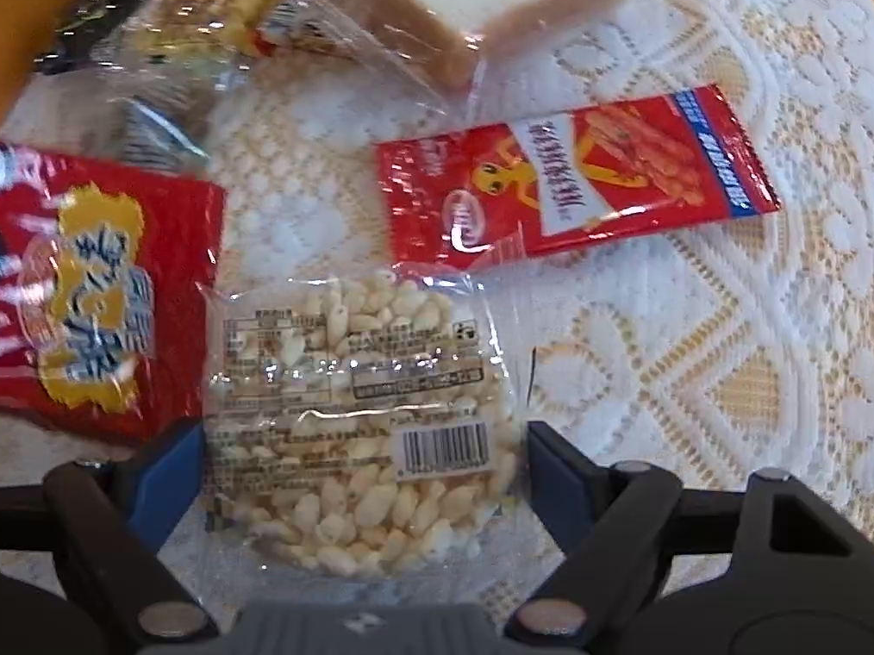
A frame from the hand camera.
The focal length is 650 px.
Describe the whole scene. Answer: A gripper with dark jaws and blue pads is positioned around a clear round pack of pale puffed grains with a barcode on it. Two shiny red snack packets lie nearby, one to the left and one to the upper right, with more clear-wrapped items along the top edge. Everything rests on a white and tan cloth with a lace pattern.
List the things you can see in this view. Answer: There are two red snack packets, a clear pack of puffed grains, some other clear-wrapped items, a lace-patterned tablecloth and the jaws of a gripper.
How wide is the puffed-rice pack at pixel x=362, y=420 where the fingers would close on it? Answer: 0.064 meters
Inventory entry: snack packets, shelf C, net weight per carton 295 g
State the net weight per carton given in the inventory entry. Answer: The net weight per carton is 295 g.
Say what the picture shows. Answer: The picture shows a gripper closing around a clear pack of puffed grains among other packaged snacks on a lace-patterned cloth.
